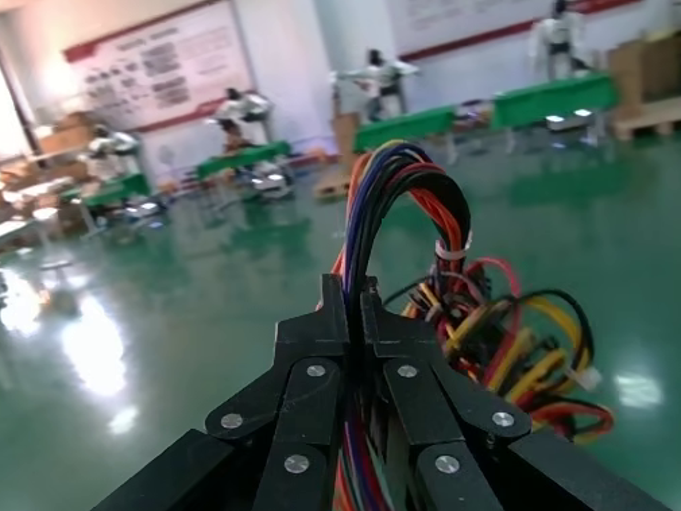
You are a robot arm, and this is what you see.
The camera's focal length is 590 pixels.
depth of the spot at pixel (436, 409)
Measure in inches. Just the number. 4.1
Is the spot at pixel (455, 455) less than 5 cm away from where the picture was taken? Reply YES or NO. NO
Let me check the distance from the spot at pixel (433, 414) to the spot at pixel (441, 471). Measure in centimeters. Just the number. 1.6
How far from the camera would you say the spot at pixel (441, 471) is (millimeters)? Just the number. 87
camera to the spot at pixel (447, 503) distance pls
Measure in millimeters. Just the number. 80
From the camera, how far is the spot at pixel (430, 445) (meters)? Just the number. 0.093
